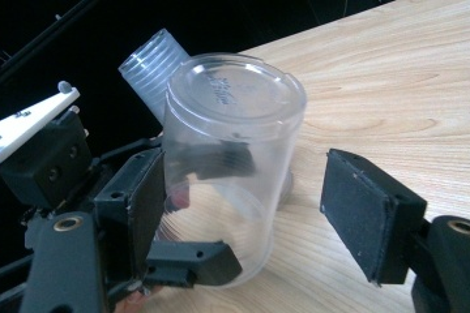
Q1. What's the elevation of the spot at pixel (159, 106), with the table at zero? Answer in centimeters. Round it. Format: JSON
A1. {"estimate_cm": 14}

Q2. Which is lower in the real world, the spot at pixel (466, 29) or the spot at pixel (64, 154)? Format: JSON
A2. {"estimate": "spot at pixel (466, 29)"}

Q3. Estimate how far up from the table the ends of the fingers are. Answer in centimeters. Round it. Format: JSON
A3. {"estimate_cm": 13}

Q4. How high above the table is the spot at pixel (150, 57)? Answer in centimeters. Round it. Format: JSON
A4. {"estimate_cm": 18}

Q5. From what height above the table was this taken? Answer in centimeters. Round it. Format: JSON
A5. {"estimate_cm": 20}

